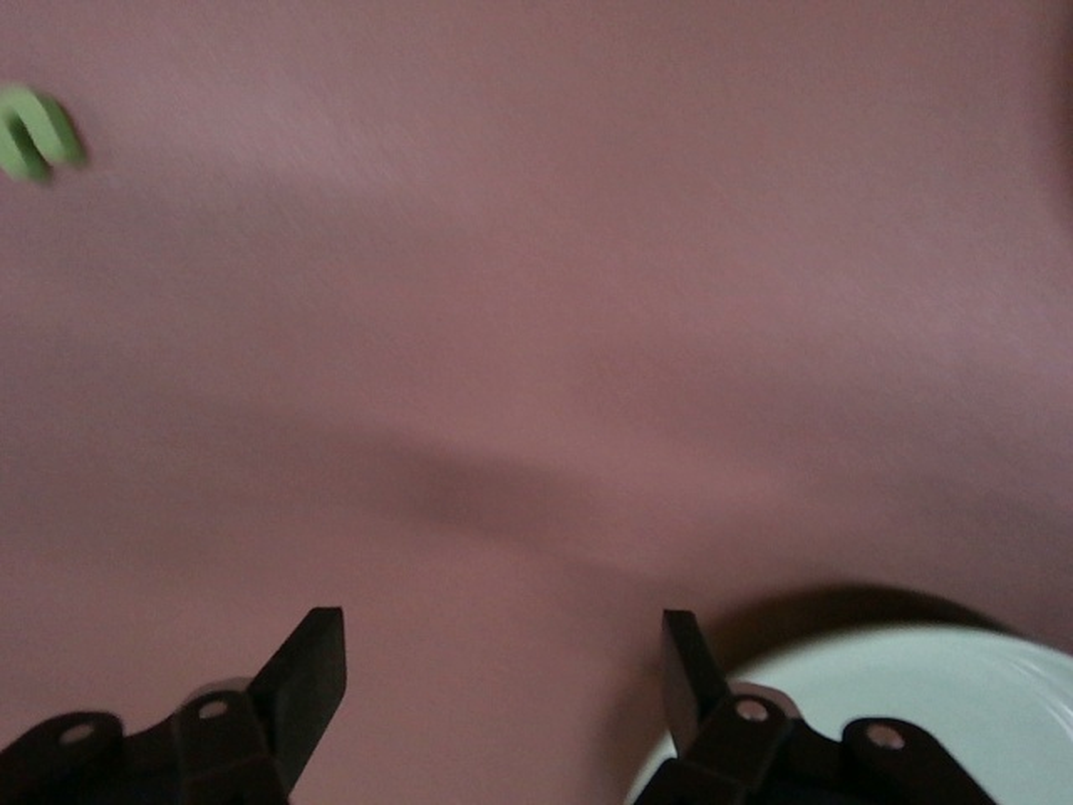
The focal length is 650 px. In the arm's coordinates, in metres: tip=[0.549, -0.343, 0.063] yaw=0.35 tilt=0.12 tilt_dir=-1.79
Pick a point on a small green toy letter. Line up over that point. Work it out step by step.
Small green toy letter: pixel (39, 138)
Spot straight below the gripper: (525, 545)
Error right in the picture ~ -0.153 m
Error up in the picture ~ 0.143 m
Picture right, in the arm's axes = (cos(yaw), sin(yaw)) = (cos(0.35), sin(0.35)) = (0.939, 0.343)
Picture up, in the arm's axes = (-sin(yaw), cos(yaw)) = (-0.343, 0.939)
Move = error right * picture right + error up * picture up = -0.153 * (0.939, 0.343) + 0.143 * (-0.343, 0.939) = (-0.193, 0.082) m
New position = tip + move = (0.549, -0.343) + (-0.193, 0.082) = (0.356, -0.261) m
Distance to move = sqrt((-0.193)**2 + 0.082**2) = 0.210 m
Lined up before moving (within 0.02 m)? 0.210 >= 0.02, so no
